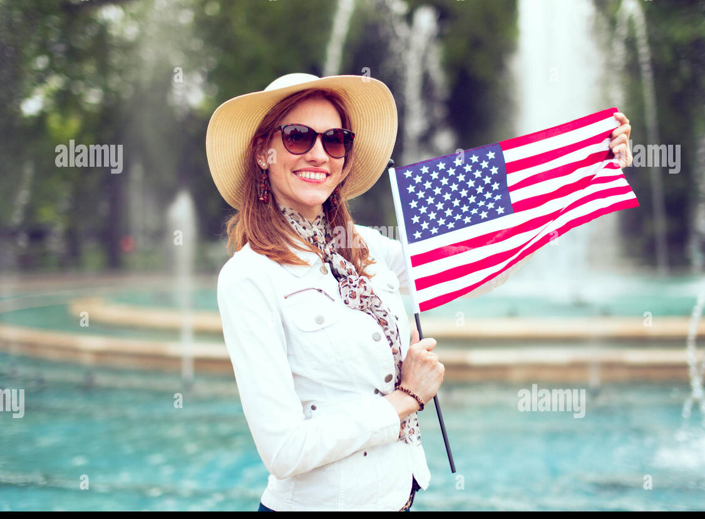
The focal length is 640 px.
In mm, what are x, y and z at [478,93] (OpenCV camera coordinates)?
(4475, -5869, 22825)

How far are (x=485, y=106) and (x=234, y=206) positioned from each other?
22.0 m

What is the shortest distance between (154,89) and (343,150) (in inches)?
816

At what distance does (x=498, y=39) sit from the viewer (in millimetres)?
21006

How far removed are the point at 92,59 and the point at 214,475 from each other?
16.9 metres

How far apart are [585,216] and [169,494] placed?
144 inches

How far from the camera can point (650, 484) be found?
4681 millimetres

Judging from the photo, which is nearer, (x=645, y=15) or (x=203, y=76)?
(x=645, y=15)

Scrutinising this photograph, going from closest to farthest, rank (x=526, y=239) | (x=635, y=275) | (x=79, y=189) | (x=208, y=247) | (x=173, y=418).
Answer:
(x=526, y=239) < (x=173, y=418) < (x=635, y=275) < (x=79, y=189) < (x=208, y=247)

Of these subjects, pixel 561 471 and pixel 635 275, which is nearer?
pixel 561 471

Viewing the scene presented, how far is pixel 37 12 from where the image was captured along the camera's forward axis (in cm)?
1543

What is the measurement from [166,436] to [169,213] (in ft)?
71.8

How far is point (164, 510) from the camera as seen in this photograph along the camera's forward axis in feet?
14.6

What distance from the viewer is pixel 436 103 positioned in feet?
76.8

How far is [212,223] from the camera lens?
27066 millimetres

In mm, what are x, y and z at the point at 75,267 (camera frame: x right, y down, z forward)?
(-10713, 330, 25183)

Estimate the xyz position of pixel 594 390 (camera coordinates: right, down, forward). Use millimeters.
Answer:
(2450, 1327, 6454)

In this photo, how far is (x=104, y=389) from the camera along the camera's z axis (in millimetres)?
7246

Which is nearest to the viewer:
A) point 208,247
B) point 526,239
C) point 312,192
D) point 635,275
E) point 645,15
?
point 312,192

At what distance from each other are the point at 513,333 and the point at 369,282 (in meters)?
5.87

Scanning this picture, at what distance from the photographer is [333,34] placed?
65.3 ft

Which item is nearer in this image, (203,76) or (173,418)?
(173,418)

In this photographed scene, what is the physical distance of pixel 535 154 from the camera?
2.66 m
